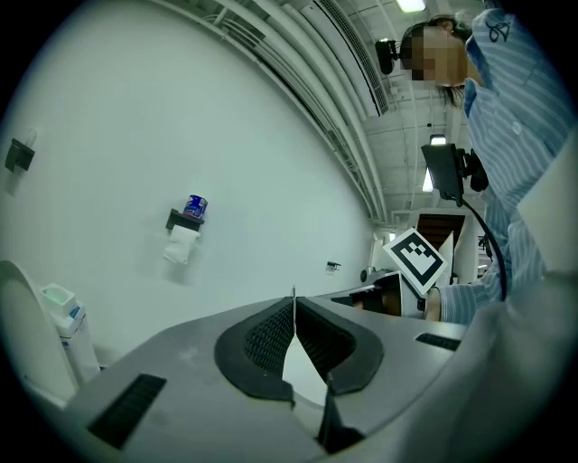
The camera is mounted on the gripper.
In the depth comparison of point (187, 269) and point (339, 256), the closer one is point (187, 269).
From the viewpoint of this photo, point (397, 160) is 1.85 meters away.
Taking depth into account, point (397, 160) and point (397, 187) are 0.83 meters apart.
The depth of point (202, 135) is 0.62 meters.
A string stretched from point (307, 279) to point (339, 256) would measure 0.85 meters.
The depth of point (403, 212) minus the depth of point (397, 187) comes out to 0.47 meters.
Relative to the camera, point (307, 279) sits at a depth of 1.45 meters.
